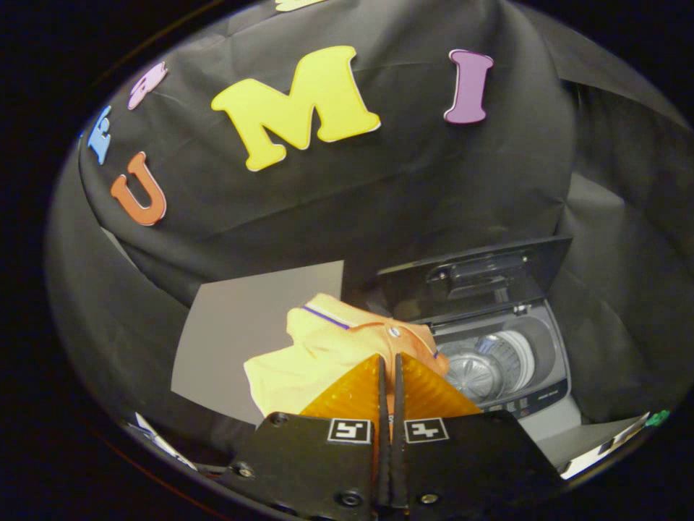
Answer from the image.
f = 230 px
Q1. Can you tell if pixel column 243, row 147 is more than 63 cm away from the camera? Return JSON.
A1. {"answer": false}

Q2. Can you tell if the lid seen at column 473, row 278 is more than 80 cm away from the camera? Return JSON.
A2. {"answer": false}

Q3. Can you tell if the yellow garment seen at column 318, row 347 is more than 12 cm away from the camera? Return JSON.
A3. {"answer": true}

